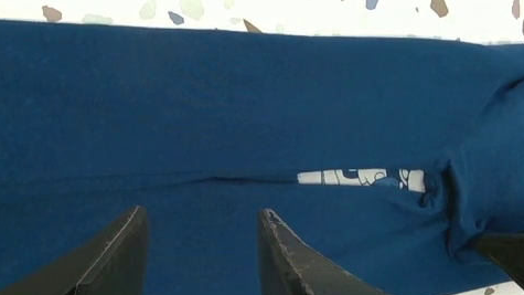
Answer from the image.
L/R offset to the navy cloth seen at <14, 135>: 4.1in to the left
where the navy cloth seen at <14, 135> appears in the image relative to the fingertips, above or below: above
